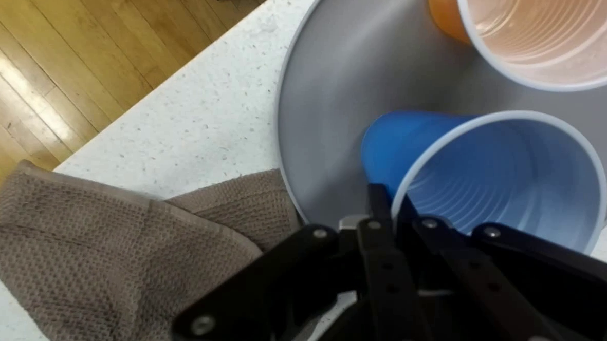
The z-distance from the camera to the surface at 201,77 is 27 centimeters.
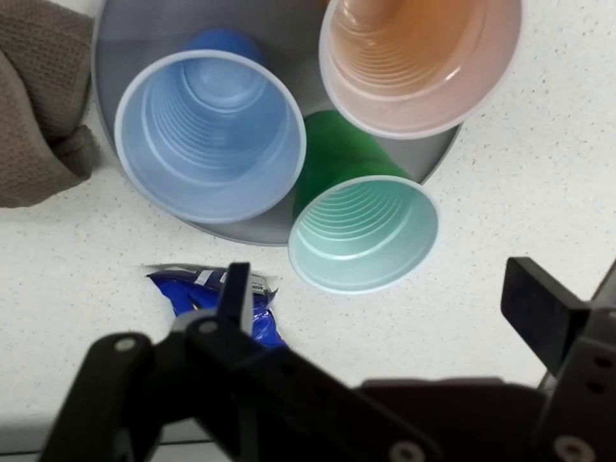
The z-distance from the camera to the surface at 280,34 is 31 centimeters.
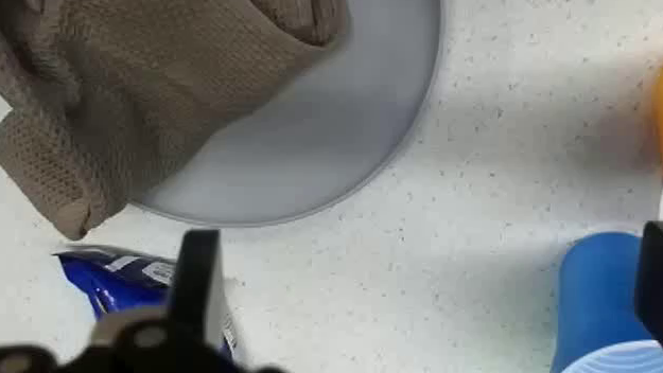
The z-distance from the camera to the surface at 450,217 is 46 centimeters.
